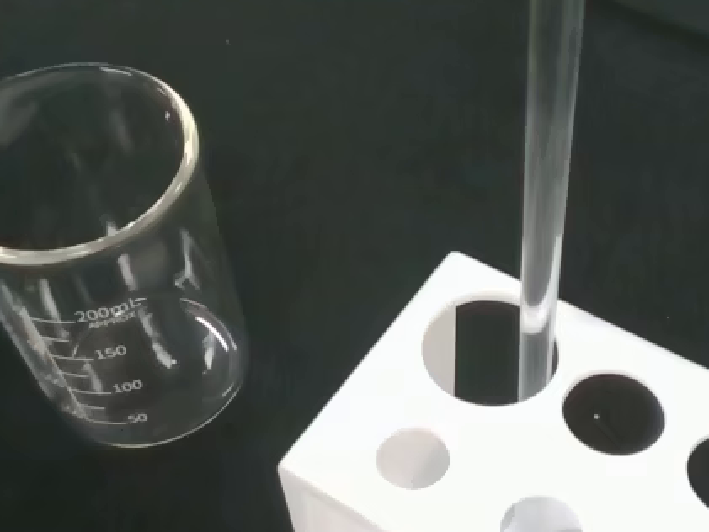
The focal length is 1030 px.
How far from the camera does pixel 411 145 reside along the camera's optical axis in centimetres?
40.3

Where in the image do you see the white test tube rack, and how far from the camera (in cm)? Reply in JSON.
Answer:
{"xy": [659, 485], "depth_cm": 20.7}

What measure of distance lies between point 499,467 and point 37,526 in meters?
0.163

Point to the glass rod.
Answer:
(549, 147)

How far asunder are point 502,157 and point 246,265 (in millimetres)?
107

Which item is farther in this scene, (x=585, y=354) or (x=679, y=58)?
(x=679, y=58)

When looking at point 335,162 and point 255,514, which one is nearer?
point 255,514

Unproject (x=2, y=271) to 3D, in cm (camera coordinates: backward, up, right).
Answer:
(-25.3, -0.2, -8.4)

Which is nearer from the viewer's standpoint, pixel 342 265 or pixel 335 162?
pixel 342 265

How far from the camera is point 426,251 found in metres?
0.368

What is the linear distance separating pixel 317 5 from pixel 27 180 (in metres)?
0.196

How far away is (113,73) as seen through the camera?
0.286 meters

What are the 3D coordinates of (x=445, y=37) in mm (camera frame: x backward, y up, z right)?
(-442, 97, 39)

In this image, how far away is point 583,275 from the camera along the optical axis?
14.04 inches

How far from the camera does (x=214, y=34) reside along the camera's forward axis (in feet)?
1.482

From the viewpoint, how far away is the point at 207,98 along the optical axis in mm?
427

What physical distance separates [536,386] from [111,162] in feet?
0.488

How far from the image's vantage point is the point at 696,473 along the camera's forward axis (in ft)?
0.713

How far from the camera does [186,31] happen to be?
0.455 meters
